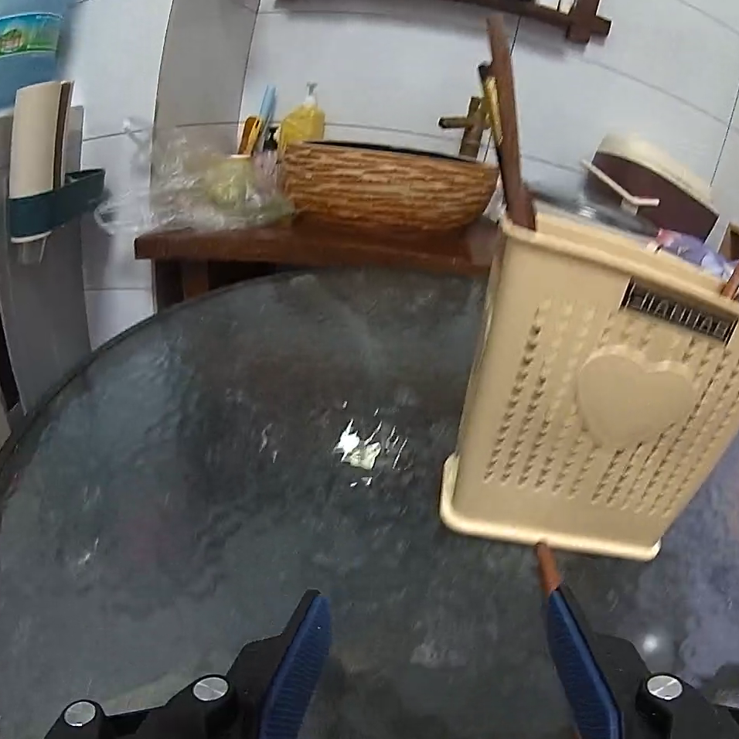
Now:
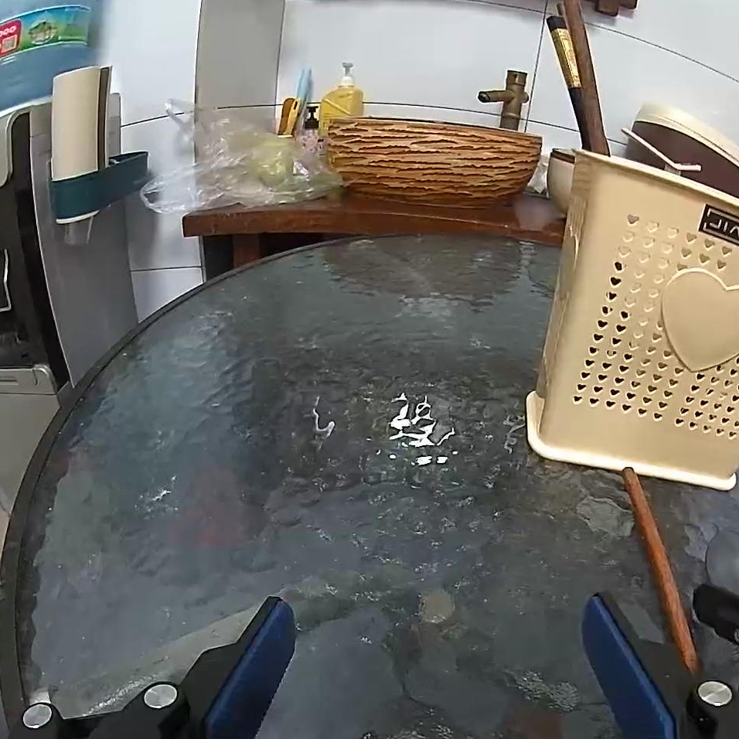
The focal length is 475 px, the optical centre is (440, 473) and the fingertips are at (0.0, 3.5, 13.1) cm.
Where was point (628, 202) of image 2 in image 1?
[543, 282]
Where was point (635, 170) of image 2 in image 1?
[551, 247]
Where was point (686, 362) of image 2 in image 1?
[603, 440]
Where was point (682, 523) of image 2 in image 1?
[597, 594]
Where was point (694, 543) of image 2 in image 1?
[609, 615]
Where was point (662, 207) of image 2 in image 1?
[580, 286]
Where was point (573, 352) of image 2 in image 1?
[483, 430]
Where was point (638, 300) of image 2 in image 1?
[551, 381]
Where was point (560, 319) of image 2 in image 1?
[472, 395]
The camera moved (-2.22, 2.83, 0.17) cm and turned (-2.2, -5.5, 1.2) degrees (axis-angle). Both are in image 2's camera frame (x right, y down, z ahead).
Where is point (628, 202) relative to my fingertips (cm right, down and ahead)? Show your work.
Same point in image 1: (543, 282)
Lens distortion: too large to triangulate
Estimated depth ≈ 15.4 cm
Right of the camera ≈ 7.4 cm
Down from the camera ≈ -10.6 cm
From the fingertips = (right, down, depth) − fingertips = (7.4, -10.6, 15.4) − (0.0, 3.5, 13.1) = (7.4, -14.1, 2.3) cm
If I closed now, would that point be between the fingertips? no
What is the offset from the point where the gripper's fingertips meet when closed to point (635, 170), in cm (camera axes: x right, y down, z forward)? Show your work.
Same point in image 1: (551, 247)
Lens distortion: too large to triangulate
Estimated depth ≈ 14.2 cm
Right of the camera ≈ 7.4 cm
Down from the camera ≈ -11.5 cm
From the fingertips = (right, down, depth) − fingertips = (7.4, -11.5, 14.2) − (0.0, 3.5, 13.1) = (7.4, -15.0, 1.1) cm
If I closed now, would that point be between the fingertips? no
